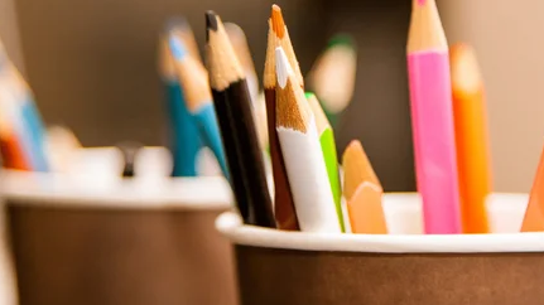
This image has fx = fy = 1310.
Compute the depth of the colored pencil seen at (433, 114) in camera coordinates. 24.6 centimetres
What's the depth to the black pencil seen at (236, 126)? 24.9 centimetres
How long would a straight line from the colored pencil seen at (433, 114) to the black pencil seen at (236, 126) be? 3.7 centimetres
